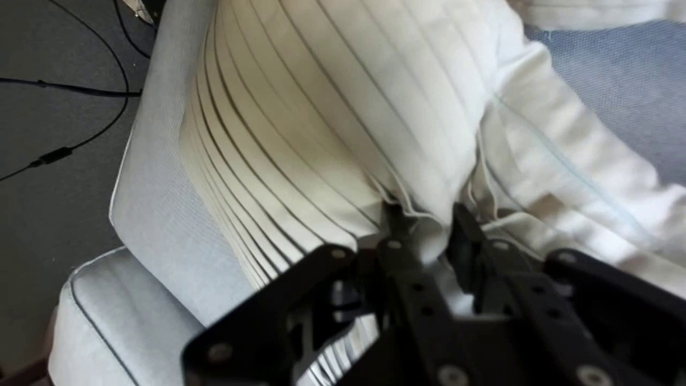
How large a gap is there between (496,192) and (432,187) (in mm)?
43

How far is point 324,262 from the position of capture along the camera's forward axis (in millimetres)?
115

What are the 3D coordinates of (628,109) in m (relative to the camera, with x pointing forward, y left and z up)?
(0.247, -0.177, 0.052)

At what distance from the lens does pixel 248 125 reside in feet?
0.616

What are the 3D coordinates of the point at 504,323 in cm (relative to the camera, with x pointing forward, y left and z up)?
(9.5, -3.8, -3.1)

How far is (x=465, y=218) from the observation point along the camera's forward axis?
15.2 cm

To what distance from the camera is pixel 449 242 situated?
0.161 meters

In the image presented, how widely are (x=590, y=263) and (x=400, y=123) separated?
81 millimetres

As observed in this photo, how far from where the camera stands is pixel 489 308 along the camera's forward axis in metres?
0.119

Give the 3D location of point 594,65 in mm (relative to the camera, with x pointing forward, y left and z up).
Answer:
(248, -156, 80)

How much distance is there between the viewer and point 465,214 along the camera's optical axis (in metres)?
0.155

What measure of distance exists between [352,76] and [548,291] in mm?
104

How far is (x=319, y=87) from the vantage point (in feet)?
0.541

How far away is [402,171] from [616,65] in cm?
18.2

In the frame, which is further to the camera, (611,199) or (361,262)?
(611,199)

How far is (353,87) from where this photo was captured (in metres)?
0.158

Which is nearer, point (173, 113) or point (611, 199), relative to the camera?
point (611, 199)

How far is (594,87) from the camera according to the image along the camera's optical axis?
252 millimetres

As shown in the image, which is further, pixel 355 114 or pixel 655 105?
pixel 655 105

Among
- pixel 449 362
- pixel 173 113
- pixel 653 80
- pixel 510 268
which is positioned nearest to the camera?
pixel 449 362

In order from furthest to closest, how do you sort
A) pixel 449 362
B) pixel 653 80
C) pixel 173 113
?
pixel 173 113 > pixel 653 80 > pixel 449 362

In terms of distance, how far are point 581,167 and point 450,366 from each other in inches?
5.65

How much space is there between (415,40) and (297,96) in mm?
54
